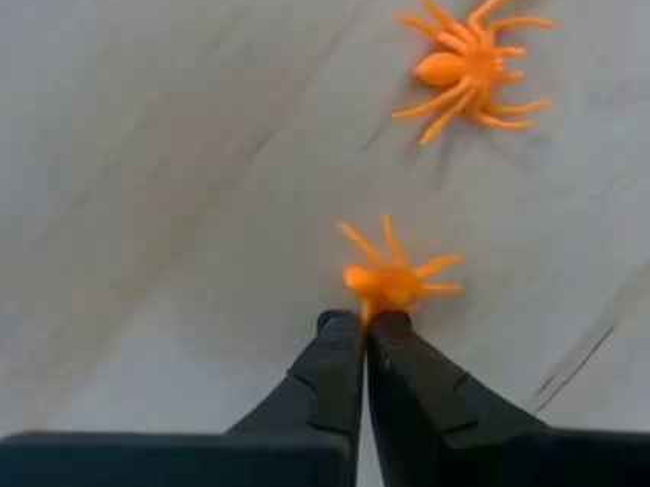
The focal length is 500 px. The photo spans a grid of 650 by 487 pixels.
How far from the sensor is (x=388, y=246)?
4.00 inches

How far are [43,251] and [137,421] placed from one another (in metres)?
0.039

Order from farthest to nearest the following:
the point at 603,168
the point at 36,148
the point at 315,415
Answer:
the point at 603,168
the point at 36,148
the point at 315,415

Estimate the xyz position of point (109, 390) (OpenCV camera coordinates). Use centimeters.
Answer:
(-4.3, 3.0, 9.8)

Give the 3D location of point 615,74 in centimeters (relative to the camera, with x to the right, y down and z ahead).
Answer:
(5.9, -3.4, 10.1)

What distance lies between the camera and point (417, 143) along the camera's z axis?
0.097m

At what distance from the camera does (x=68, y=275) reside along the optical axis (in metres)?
0.091

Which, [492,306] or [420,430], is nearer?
[420,430]

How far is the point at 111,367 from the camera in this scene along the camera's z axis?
9.7 centimetres

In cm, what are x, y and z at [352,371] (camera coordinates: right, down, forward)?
(0.4, 1.9, 7.6)

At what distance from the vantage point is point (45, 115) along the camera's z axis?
84mm

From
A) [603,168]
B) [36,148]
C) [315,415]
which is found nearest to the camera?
[315,415]

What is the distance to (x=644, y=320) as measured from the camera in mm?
119

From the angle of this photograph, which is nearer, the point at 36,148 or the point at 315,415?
the point at 315,415

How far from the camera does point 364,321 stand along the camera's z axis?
3.93 inches

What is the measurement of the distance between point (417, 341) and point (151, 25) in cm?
7.0

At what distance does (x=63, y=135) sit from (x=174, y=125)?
19mm

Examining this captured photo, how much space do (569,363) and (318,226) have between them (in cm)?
7.1

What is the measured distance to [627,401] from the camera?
125 millimetres

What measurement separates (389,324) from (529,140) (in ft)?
0.155

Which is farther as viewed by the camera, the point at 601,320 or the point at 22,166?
the point at 601,320

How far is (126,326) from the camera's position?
0.095 meters

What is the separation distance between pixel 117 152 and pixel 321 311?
0.049 m
